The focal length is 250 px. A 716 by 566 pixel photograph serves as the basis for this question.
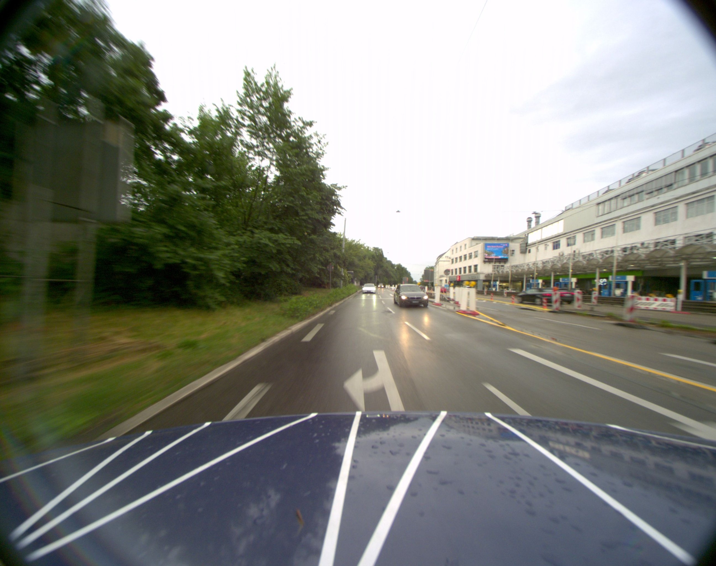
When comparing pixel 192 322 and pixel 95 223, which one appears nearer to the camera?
pixel 95 223

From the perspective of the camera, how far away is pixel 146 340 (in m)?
5.25

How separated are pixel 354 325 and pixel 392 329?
214cm

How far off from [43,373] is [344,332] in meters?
6.48

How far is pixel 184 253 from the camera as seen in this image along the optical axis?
7863 millimetres

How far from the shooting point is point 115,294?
25.3 ft

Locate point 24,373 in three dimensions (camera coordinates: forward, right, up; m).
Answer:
(3.51, -4.67, -1.22)

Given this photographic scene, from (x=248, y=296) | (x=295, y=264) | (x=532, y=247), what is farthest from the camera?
(x=532, y=247)

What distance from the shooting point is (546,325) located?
9.56m

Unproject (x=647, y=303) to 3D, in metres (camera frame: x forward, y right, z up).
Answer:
(19.11, 21.89, -1.32)

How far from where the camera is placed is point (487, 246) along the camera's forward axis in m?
66.3

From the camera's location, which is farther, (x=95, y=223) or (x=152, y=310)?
(x=152, y=310)

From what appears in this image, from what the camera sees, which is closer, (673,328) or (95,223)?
(95,223)

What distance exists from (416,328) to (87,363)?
7.72 m

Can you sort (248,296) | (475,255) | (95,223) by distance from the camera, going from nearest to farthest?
1. (95,223)
2. (248,296)
3. (475,255)

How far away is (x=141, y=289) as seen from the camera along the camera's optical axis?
7454mm

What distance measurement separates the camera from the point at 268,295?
47.5 feet

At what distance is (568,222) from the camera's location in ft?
159

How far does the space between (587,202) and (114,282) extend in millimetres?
60647

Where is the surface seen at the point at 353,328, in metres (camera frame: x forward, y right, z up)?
(9.27, -0.22, -1.58)

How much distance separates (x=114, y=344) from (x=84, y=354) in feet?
1.87

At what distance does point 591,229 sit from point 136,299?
194 ft

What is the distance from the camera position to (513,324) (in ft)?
31.0
